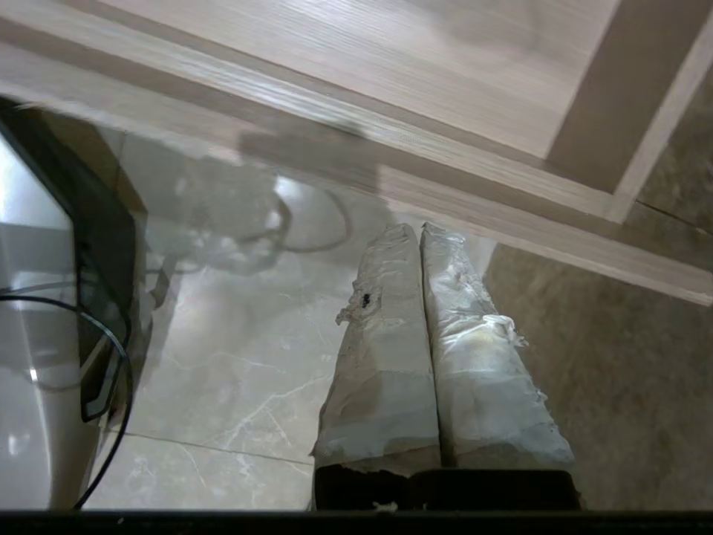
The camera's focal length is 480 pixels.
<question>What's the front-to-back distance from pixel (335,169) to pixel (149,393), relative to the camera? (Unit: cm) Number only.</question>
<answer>60.8</answer>
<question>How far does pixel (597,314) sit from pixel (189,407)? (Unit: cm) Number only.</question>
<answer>70.6</answer>
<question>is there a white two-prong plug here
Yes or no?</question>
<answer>no</answer>
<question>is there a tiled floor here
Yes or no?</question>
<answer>yes</answer>
